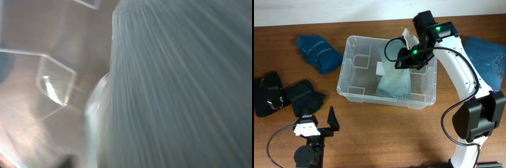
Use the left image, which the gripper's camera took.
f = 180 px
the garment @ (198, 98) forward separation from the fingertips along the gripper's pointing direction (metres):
0.13
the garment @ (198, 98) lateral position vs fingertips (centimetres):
right by 11
